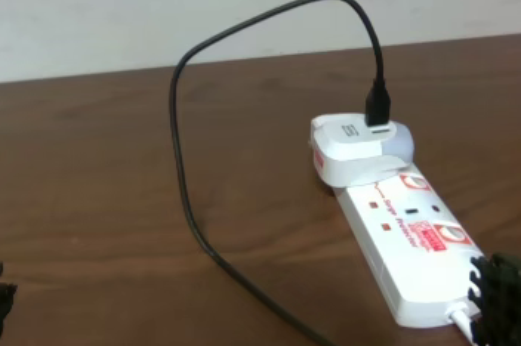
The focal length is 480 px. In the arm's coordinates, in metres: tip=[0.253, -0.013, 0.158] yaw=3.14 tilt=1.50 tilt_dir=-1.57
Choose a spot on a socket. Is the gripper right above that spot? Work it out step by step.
Socket: at (410, 240)
Spot straight below the gripper: below the image
Gap right in the image ~ 0.102 m
Gap up in the image ~ 0.158 m
Image right, in the arm's axes = (cos(yaw), sin(yaw)) = (cos(3.14), sin(3.14)) = (-1.000, 0.002)
Image up, in the arm's axes = (-sin(yaw), cos(yaw)) = (-0.002, -1.000)
Move = gap right * image right + gap up * image up = 0.102 * (-1.000, 0.002) + 0.158 * (-0.002, -1.000) = (-0.102, -0.158) m
New position = tip + move = (0.253, -0.013) + (-0.102, -0.158) = (0.151, -0.171) m
Distance to move = sqrt((-0.102)**2 + (-0.158)**2) = 0.188 m
Lined up (within 0.02 m)? 0.188 >= 0.02, so no
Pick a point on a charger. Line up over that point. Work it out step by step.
Charger: at (354, 150)
Spot straight below the gripper: below the image
Gap right in the image ~ 0.081 m
Gap up in the image ~ 0.222 m
Image right, in the arm's axes = (cos(yaw), sin(yaw)) = (cos(3.14), sin(3.14)) = (-1.000, 0.002)
Image up, in the arm's axes = (-sin(yaw), cos(yaw)) = (-0.002, -1.000)
Move = gap right * image right + gap up * image up = 0.081 * (-1.000, 0.002) + 0.222 * (-0.002, -1.000) = (-0.081, -0.222) m
New position = tip + move = (0.253, -0.013) + (-0.081, -0.222) = (0.172, -0.235) m
Distance to move = sqrt((-0.081)**2 + (-0.222)**2) = 0.236 m
Already lined up (within 0.02 m)? 0.236 >= 0.02, so no
